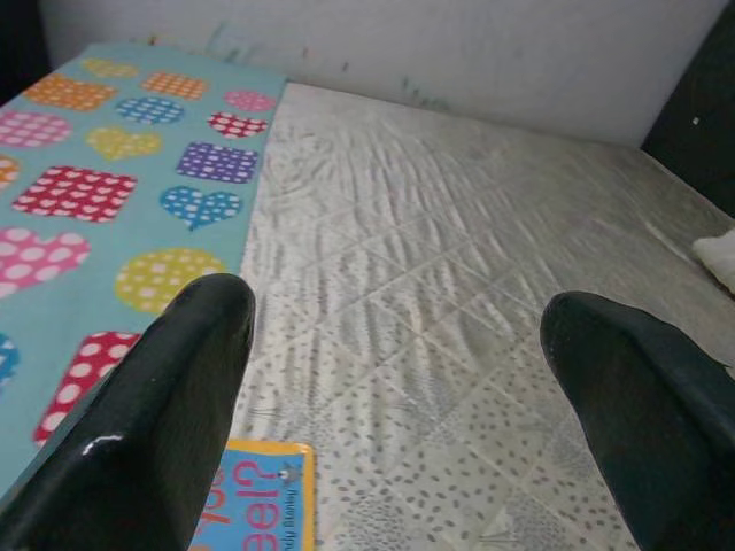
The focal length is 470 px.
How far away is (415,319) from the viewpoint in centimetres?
64.9

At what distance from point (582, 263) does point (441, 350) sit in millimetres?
429

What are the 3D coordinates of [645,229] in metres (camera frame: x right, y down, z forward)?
(0.643, -0.112, 1.094)

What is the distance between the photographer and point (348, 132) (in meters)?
1.139

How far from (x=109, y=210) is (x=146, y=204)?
0.053 m

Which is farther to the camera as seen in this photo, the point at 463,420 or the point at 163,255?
the point at 163,255

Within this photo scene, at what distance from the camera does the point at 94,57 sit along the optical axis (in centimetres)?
110.3

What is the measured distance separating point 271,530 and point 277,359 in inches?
7.55

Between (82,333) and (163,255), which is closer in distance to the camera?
(82,333)

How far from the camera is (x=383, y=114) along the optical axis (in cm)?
130.5

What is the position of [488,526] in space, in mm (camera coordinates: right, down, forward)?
(111, 237, 444)

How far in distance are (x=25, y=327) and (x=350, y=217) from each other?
49.3 centimetres

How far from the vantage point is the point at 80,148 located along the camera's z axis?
2.646 ft

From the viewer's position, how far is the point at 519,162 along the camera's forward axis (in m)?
1.248

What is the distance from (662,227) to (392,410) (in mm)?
943

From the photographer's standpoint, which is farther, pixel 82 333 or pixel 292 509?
pixel 82 333

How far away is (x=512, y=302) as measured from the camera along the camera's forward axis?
0.731m

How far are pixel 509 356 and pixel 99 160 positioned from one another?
737 millimetres

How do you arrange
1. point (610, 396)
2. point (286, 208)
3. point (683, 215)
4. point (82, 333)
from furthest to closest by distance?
point (683, 215)
point (286, 208)
point (82, 333)
point (610, 396)

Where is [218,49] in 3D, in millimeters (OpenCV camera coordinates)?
(-426, -634, 1300)

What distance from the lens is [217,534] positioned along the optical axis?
38.3 cm

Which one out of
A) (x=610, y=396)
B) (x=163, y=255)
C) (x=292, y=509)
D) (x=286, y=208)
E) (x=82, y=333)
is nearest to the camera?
(x=610, y=396)

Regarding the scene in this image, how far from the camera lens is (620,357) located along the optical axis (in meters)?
0.077
